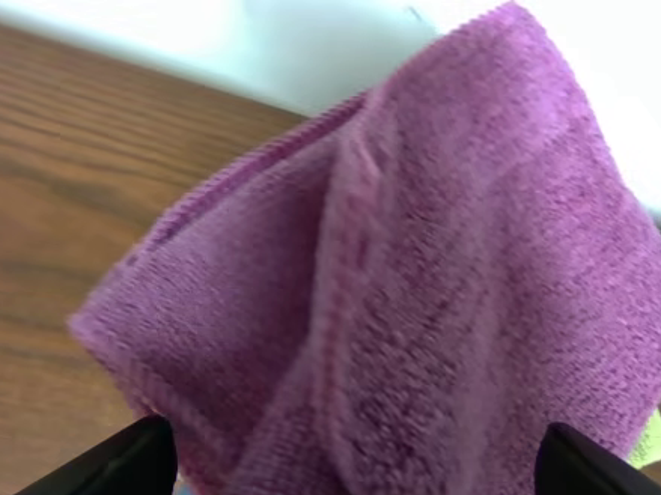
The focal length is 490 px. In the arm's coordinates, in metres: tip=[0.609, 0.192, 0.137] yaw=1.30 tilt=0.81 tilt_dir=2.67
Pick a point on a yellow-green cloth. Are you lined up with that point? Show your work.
Yellow-green cloth: pixel (655, 446)
Where the gripper would land if it went straight down: (331, 444)
Offset right in the picture ≈ 0.131 m
Offset up in the picture ≈ 0.001 m
Picture right, in the arm's axes = (cos(yaw), sin(yaw)) = (cos(1.30), sin(1.30)) = (0.267, 0.964)
Picture up, in the arm's axes = (-sin(yaw), cos(yaw)) = (-0.964, 0.267)
Move = offset right × picture right + offset up × picture up = 0.131 × (0.267, 0.964) + 0.001 × (-0.964, 0.267) = (0.034, 0.127) m
Target = tip + move = (0.609, 0.192) + (0.034, 0.127) = (0.643, 0.319) m
Length of the move = √(0.034² + 0.127²) = 0.131 m
Lined up (within 0.02 m)? 0.131 ≥ 0.02, so no
